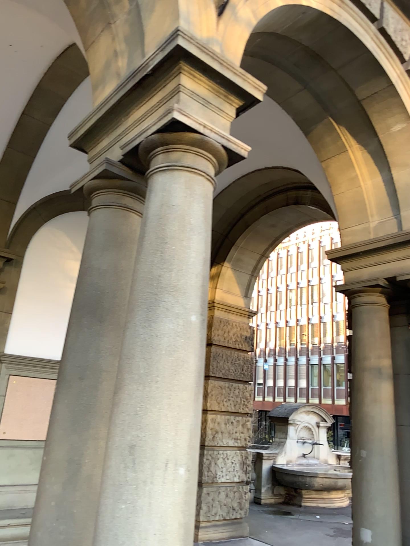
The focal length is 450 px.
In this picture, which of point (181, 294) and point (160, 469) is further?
point (181, 294)

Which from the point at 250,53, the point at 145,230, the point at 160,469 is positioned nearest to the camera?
the point at 160,469

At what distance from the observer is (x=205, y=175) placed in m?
2.33

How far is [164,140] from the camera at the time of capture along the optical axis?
2.29 m

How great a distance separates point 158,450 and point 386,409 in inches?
120

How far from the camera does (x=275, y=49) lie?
3967 mm

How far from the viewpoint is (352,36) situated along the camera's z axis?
379cm

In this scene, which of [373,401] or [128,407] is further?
[373,401]

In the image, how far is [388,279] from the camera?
171 inches

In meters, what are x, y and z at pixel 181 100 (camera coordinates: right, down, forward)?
(-0.12, -0.86, 2.32)

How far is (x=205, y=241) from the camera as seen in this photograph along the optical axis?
7.34ft

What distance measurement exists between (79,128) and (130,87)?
0.60 meters

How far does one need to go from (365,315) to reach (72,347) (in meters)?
3.07

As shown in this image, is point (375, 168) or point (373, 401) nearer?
point (373, 401)

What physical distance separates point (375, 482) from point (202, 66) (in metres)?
3.76

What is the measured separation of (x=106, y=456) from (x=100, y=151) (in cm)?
189

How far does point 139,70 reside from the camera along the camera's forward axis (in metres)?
2.47

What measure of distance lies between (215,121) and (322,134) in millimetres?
2807

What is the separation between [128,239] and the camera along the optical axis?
272cm

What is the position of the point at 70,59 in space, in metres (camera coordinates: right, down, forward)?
(-1.34, -2.09, 4.55)

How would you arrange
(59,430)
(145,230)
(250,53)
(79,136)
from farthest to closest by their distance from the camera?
(250,53)
(79,136)
(59,430)
(145,230)

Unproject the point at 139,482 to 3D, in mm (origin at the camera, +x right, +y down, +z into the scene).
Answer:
(-259, 854, 1797)

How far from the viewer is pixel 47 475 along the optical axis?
231cm
